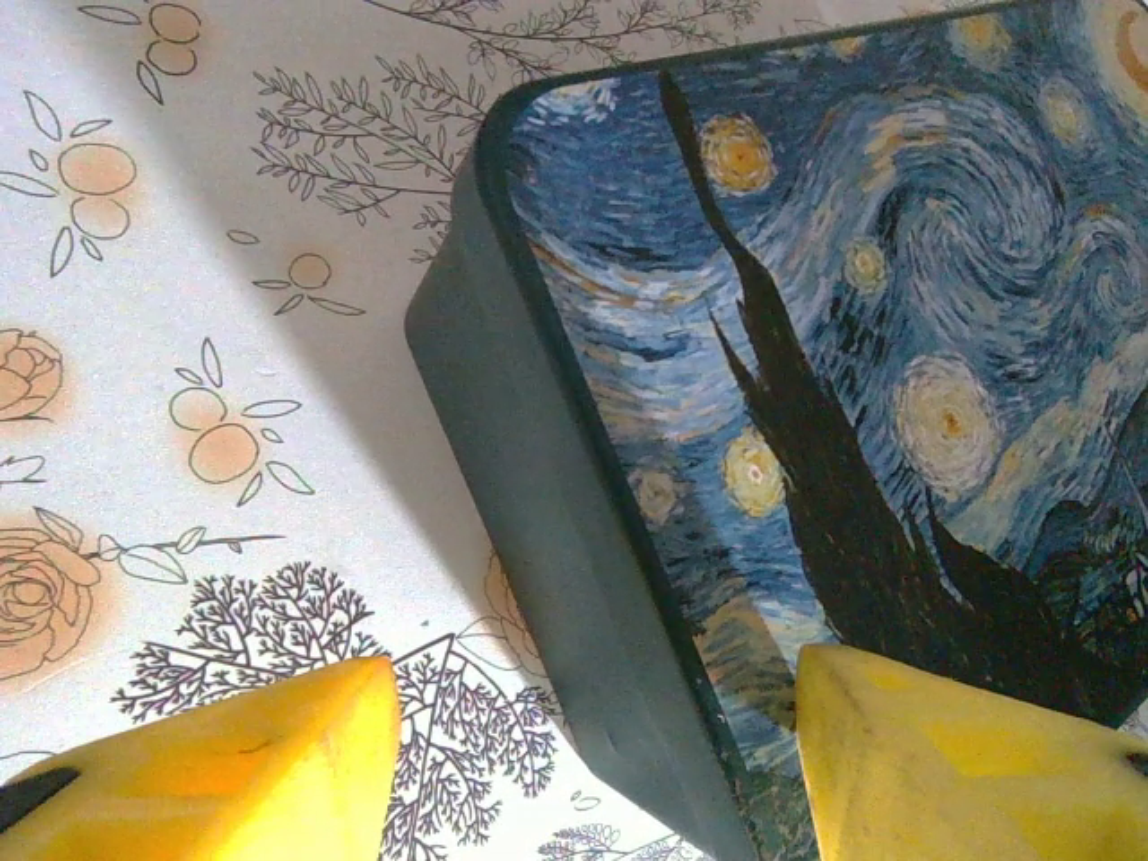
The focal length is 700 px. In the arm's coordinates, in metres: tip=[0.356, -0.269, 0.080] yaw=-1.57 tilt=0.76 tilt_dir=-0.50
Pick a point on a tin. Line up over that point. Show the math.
Tin: at (808, 359)
Where the gripper would land: (470, 645)
Gap right in the image: about 0.028 m
Gap up in the image: about 0.045 m
Image right, in the arm's axes = (cos(yaw), sin(yaw)) = (cos(-1.57), sin(-1.57)) = (0.001, -1.000)
Image up, in the arm's axes = (-sin(yaw), cos(yaw)) = (1.000, 0.001)
Move = gap right * image right + gap up * image up = 0.028 * (0.001, -1.000) + 0.045 * (1.000, 0.001) = (0.045, -0.028) m
Target = tip + move = (0.356, -0.269) + (0.045, -0.028) = (0.401, -0.297) m
Distance to move = sqrt(0.045^2 + (-0.028)^2) = 0.053 m
Lined up before the move (within 0.02 m)? 0.053 >= 0.02, so no
